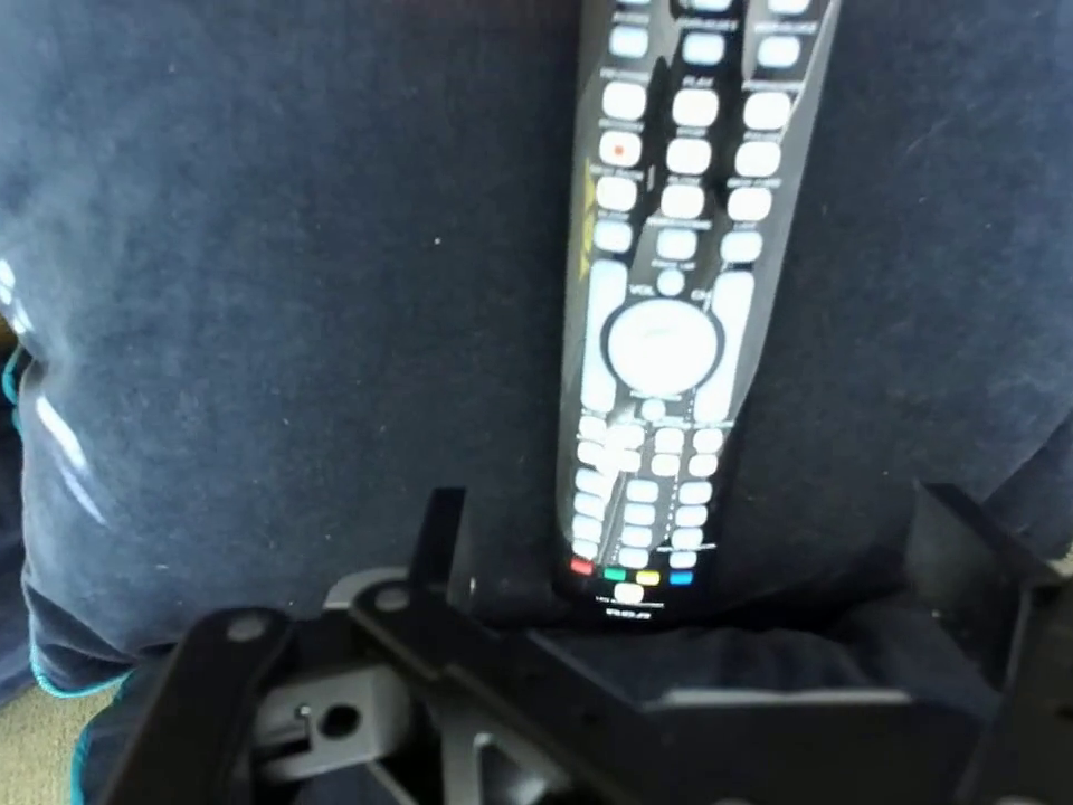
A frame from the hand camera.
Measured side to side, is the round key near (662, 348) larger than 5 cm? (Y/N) N
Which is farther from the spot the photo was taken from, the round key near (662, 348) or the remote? The round key
